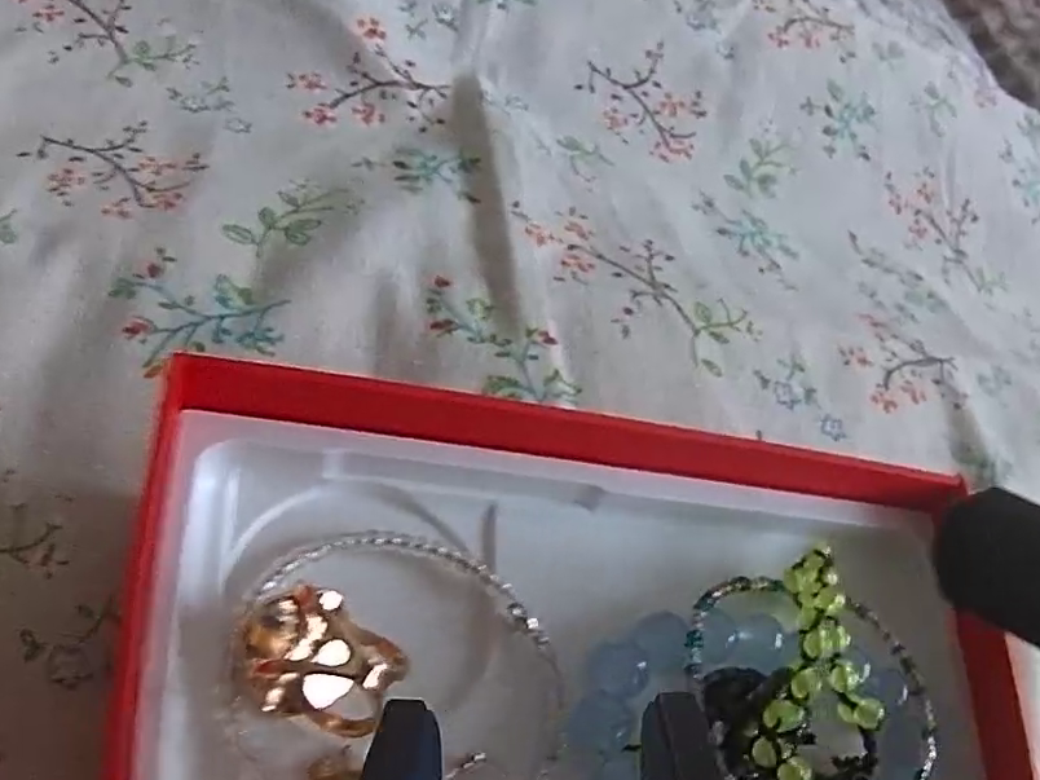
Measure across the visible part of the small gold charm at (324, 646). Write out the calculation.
Real size ≈ 2.2 cm
Endpoints: (285, 716), (346, 609)
Size in the image = sqrt((346 - 285)^2 + (716 - 609)^2) = 123 px
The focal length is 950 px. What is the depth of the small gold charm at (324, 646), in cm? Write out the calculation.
Depth = focal length * real size / size in the image = 950 * 2.2 / 123 = 17.0 cm
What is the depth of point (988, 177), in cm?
43.4
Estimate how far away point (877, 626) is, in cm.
20.3
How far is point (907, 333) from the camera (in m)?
0.34
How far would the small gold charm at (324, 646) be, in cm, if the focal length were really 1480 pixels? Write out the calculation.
Depth = focal length * real size / size in the image = 1480 * 2.2 / 123 = 26.5 cm
